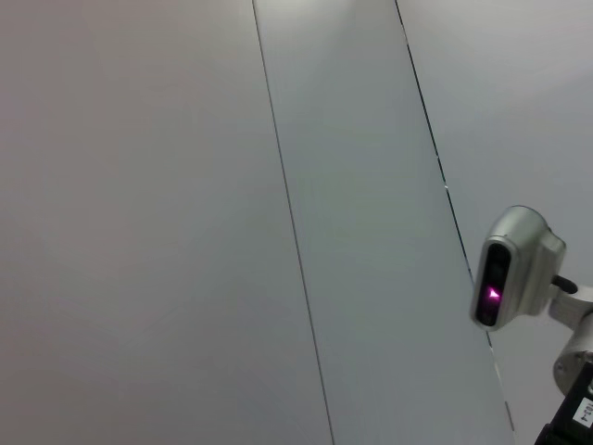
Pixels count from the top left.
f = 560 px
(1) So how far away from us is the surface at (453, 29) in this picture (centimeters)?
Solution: 82.0 centimeters, roughly.
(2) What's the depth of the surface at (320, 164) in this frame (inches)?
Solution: I'd say 25.7 inches.
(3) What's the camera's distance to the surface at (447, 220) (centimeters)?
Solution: Its depth is about 81.2 centimeters.
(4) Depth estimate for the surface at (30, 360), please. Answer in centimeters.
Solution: Somewhere near 36.2 centimeters.
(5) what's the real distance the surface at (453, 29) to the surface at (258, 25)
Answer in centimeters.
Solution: It comes to 32.6 centimeters.
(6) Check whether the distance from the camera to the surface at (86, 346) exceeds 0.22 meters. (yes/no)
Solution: yes
